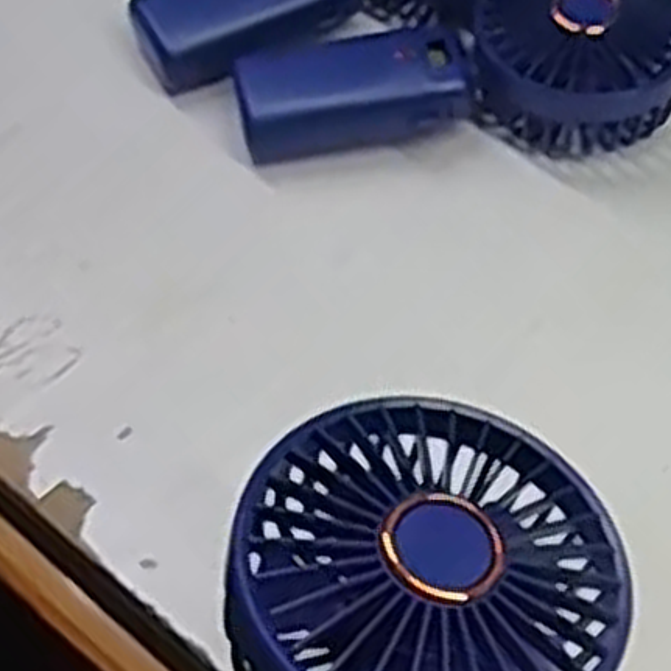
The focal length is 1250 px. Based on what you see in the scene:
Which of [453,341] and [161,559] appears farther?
[453,341]

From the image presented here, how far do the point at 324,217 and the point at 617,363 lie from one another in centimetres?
12.8

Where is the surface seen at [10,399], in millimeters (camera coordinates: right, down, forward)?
(-114, 23, 447)

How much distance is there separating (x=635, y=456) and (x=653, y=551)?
3.9 centimetres

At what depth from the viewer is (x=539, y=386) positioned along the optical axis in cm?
44.9

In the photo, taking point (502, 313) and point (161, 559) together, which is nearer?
point (161, 559)

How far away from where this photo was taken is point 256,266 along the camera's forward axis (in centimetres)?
48.2

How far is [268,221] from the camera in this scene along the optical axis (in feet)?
1.628

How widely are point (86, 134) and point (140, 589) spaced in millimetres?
208

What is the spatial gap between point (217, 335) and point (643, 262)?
6.60 inches

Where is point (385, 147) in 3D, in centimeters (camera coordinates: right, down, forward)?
(2.0, -7.5, 50.8)

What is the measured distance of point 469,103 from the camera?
0.511 metres

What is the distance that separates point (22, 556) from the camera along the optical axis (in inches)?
17.20

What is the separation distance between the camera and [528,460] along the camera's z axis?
0.938 ft

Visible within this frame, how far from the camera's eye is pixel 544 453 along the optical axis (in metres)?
0.286

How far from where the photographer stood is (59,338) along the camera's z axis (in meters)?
0.461

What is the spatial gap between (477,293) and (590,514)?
0.655 ft

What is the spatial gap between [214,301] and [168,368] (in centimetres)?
3.5

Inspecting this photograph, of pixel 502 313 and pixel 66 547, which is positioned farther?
pixel 502 313

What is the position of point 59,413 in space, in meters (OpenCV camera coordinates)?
(-0.096, 0.027, 0.443)

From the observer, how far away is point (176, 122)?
1.724 ft
